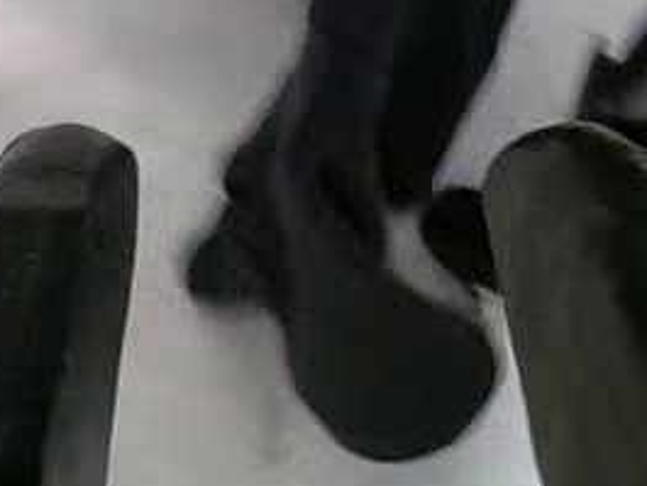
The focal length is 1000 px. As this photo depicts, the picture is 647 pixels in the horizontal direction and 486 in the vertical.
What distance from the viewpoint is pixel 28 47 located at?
78.8 centimetres

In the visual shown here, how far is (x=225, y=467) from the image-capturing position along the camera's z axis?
722mm

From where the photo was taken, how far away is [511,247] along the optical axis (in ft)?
0.315

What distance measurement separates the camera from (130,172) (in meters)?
0.095

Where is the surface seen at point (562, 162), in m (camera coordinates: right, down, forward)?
(0.021, -0.007, 0.090)

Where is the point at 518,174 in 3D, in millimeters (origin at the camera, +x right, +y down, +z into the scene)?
(18, -7, 96)

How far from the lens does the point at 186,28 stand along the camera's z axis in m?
0.808

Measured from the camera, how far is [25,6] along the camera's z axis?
79.4 cm

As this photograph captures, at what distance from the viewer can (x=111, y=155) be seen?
0.089m

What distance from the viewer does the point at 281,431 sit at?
72.8cm

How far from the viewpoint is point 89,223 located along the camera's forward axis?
75mm
